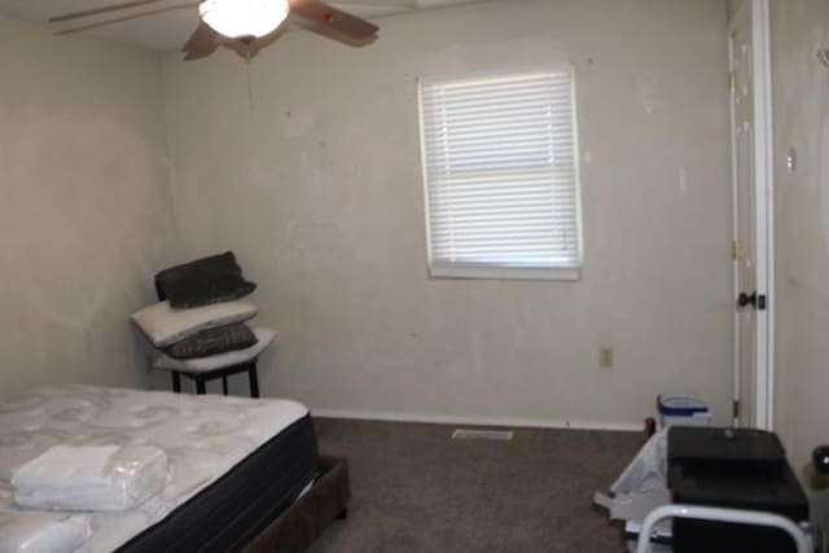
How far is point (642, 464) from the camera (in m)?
2.46
